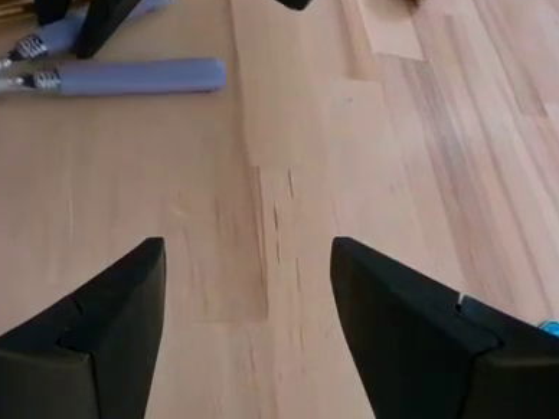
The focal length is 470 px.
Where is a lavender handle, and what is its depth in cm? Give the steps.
Location: (167, 77)
Endpoints: (32, 81), (225, 74)
Span in pixels = √((225 − 32)² + (81 − 74)²) = 193 px
Real span ≈ 9.4 cm
Distance from the camera = focal length × real span / span in pixels = 470 × 9.4 / 193 = 22.9 cm
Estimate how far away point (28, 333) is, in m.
0.061
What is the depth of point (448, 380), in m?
0.065
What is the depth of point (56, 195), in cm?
19.1
